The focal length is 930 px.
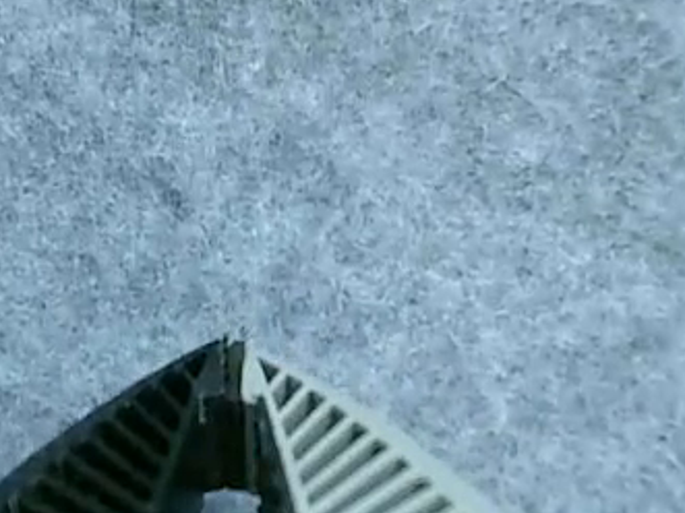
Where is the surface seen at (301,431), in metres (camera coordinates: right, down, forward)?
(-0.005, 0.021, 0.111)

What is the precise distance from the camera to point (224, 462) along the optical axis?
12.6cm

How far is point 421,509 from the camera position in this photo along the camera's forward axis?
98 millimetres

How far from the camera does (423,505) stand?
3.87 inches

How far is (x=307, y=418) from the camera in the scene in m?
0.115

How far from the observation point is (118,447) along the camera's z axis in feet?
0.359

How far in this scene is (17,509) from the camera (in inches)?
3.76

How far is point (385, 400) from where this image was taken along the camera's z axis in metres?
0.181

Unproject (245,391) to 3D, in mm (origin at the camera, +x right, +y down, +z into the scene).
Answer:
(-13, 18, 125)

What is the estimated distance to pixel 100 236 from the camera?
0.181 metres

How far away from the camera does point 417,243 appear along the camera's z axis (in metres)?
0.184

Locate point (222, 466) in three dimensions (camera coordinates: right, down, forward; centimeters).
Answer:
(-1.6, 2.8, 12.6)
